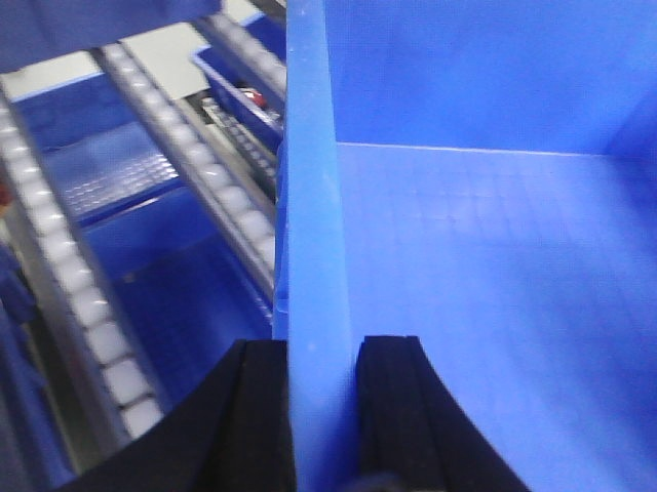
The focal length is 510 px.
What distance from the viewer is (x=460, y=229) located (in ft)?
1.095

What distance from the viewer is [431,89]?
0.323 metres

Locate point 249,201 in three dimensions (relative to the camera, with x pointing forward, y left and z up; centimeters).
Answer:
(51.2, 6.7, 2.2)

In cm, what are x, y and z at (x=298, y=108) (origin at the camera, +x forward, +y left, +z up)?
(14.9, 0.5, 3.4)

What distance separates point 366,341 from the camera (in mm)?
106

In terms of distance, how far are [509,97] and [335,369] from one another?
28.2cm

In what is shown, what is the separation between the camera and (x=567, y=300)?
32.0cm

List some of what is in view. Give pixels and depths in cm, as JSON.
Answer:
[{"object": "blue bin", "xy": [493, 257], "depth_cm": 32.9}]

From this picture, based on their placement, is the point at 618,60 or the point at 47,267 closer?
the point at 618,60

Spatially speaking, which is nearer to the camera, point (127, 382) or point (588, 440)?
point (588, 440)

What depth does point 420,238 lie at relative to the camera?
1.068 ft

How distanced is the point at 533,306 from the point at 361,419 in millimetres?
249

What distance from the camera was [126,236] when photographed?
3.208ft

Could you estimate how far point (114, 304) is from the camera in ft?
1.407

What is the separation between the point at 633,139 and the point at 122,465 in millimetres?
420

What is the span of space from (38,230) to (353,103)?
0.330 m

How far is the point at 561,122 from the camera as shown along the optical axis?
35.6cm
